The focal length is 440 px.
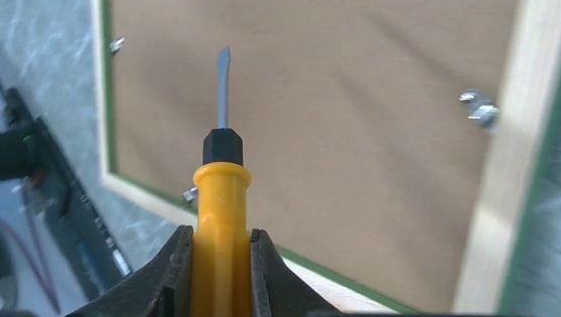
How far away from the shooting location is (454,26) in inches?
7.28

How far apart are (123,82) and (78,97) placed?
0.393ft

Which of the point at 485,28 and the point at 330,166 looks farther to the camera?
the point at 330,166

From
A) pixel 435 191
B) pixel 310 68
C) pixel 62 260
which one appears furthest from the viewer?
pixel 62 260

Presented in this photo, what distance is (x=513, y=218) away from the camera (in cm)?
17.4

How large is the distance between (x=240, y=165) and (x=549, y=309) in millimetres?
142

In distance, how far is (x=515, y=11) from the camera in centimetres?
17.1

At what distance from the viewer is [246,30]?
0.849 ft

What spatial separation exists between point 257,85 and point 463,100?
11.5 cm

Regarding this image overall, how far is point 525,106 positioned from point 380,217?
8.1cm

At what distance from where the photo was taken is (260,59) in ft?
0.836

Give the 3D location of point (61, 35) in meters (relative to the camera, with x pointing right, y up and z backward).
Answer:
(-0.234, 0.131, -0.452)

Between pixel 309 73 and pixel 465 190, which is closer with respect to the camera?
pixel 465 190

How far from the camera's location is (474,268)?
7.29 inches

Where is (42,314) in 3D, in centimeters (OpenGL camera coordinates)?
(-37.1, -24.3, -63.5)

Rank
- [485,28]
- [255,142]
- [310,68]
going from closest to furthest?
[485,28]
[310,68]
[255,142]

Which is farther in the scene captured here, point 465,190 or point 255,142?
point 255,142

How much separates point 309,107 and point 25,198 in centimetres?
53.8

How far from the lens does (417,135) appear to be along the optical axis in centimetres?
20.0

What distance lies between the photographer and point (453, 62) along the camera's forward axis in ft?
0.612

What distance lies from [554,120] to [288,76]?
12.4 cm

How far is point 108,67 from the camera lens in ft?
1.202

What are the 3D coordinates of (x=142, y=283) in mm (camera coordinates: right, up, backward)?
(-30, -27, -91)
